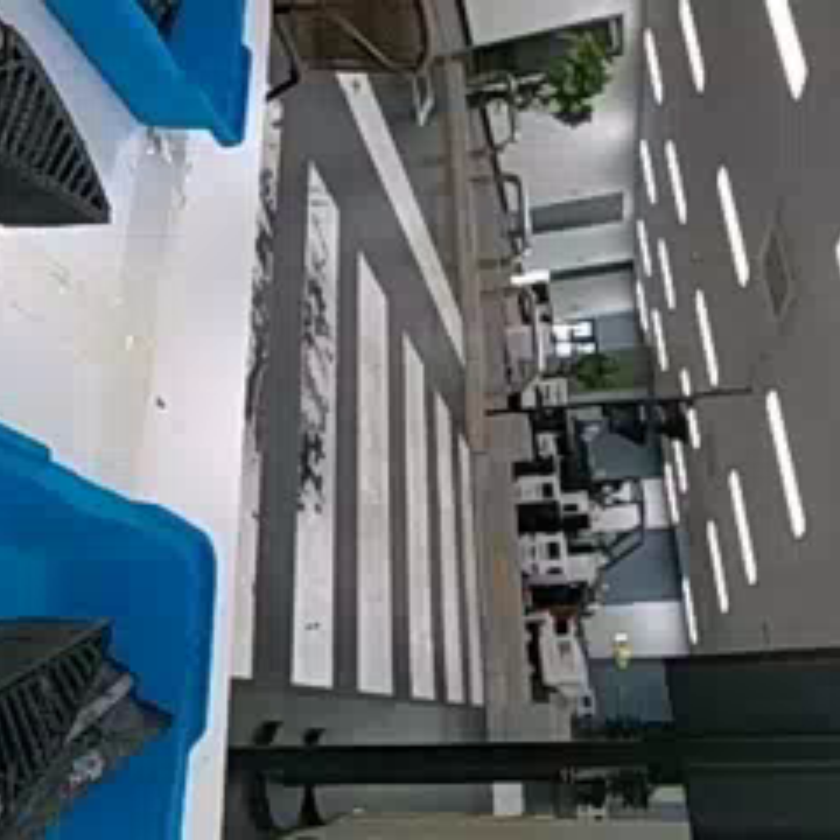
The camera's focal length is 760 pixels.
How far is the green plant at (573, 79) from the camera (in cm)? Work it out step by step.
Physical size ≈ 54.9 cm
Edges: (549, 67), (599, 92)
Size in the image = √((599 - 549)² + (92 - 67)²) = 56 px
Depth = focal length · physical size / size in the image = 760 · 54.9 / 56 = 745.1 cm
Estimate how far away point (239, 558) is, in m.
2.33
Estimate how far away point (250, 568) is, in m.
2.40
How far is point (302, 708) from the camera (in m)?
2.67
